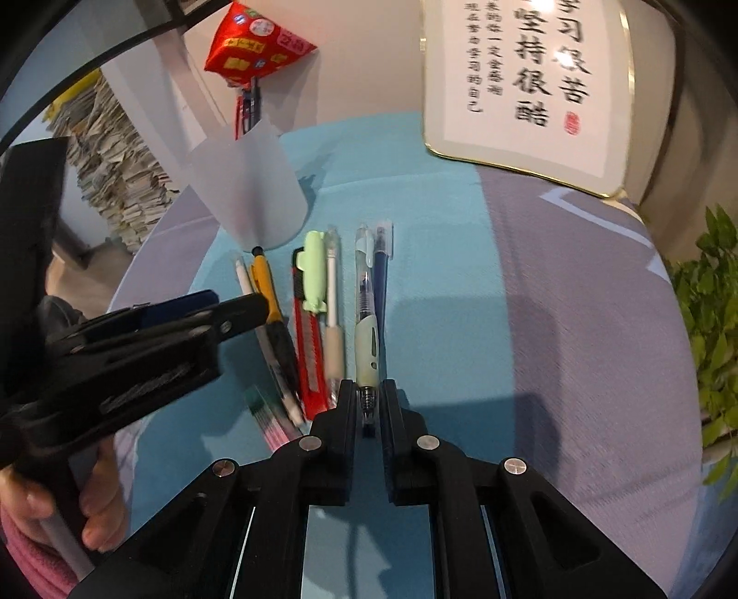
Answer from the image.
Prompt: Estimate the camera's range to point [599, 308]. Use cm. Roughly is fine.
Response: Somewhere near 13 cm.

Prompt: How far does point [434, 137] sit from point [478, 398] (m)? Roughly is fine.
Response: Straight line: 0.23 m.

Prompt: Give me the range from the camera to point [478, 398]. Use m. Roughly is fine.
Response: 0.13 m, roughly.

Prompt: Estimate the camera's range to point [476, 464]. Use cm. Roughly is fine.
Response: Close to 7 cm.

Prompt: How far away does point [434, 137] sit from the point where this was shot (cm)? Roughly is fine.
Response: 22 cm or so.

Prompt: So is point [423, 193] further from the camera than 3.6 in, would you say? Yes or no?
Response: yes

